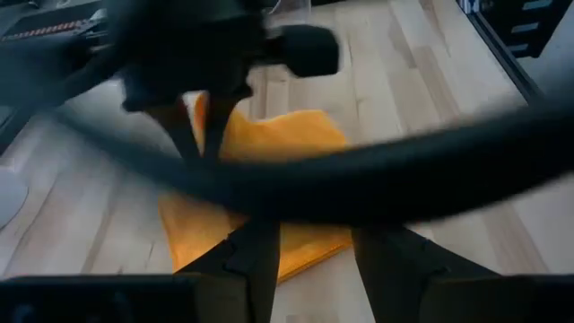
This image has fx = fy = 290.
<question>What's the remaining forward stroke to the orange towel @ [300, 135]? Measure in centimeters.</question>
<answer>22.8 centimeters</answer>
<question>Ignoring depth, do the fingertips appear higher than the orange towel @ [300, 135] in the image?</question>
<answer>No</answer>
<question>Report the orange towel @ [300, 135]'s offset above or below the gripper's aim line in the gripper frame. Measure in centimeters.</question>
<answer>Down: 2.7 centimeters</answer>
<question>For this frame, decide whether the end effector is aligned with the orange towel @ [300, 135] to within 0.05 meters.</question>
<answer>Yes</answer>
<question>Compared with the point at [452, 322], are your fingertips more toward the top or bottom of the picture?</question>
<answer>Top</answer>
